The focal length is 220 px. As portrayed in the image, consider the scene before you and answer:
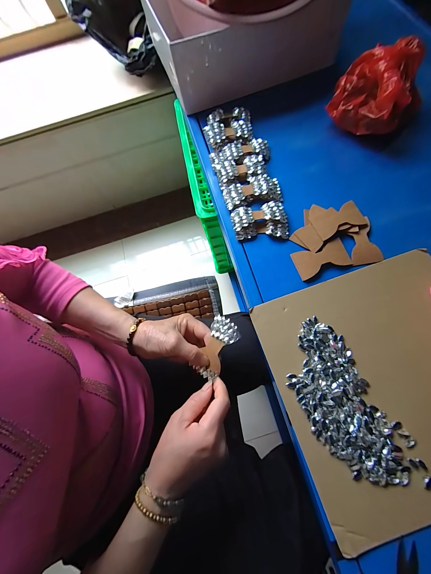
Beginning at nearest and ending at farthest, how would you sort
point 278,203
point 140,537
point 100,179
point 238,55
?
point 140,537
point 278,203
point 238,55
point 100,179

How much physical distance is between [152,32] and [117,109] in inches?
10.41

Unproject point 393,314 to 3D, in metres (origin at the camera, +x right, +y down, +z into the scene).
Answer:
(0.259, 0.038, 0.313)

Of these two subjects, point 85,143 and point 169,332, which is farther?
point 85,143

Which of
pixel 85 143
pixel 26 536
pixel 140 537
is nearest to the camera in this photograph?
pixel 26 536

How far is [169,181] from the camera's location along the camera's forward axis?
1.200 m

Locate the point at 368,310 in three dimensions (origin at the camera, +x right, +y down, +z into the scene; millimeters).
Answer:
(227, 34, 321)

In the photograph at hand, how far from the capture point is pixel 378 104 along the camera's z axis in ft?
1.154

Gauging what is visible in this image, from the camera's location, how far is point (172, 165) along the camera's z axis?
111.7 cm

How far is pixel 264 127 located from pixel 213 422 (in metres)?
0.521

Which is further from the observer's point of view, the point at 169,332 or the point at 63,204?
the point at 63,204

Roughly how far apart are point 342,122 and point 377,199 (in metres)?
0.162

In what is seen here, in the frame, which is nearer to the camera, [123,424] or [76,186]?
[123,424]

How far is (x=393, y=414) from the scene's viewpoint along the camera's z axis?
10.92 inches

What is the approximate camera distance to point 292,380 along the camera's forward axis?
0.299 metres

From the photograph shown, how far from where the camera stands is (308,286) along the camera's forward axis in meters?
0.339

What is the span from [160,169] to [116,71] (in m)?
0.377

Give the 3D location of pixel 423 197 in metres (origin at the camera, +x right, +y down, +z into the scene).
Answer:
(0.358, -0.154, 0.361)

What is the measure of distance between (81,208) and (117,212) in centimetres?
17.7

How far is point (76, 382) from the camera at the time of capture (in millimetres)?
223

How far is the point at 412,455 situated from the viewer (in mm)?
262

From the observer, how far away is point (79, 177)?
1.063 meters

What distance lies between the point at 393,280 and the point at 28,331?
450 mm
